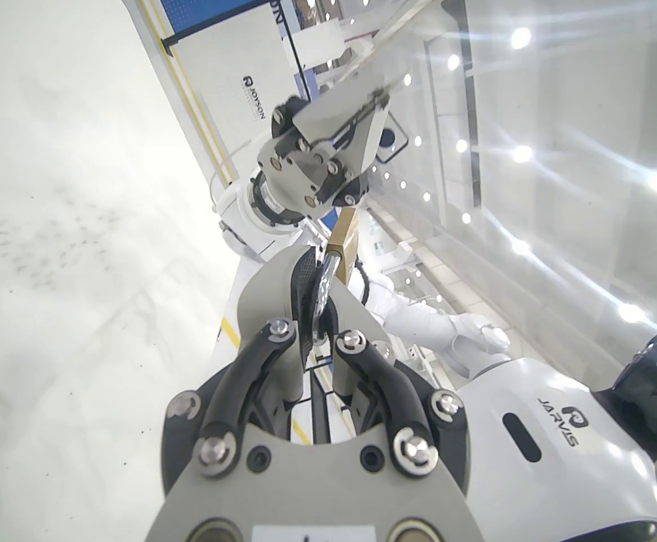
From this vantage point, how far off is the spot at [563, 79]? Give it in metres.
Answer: 4.28
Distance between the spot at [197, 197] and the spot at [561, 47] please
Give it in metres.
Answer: 6.49
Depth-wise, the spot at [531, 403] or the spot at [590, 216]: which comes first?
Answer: spot at [531, 403]
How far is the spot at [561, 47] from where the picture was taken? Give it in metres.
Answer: 4.08
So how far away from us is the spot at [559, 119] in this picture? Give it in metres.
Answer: 4.60
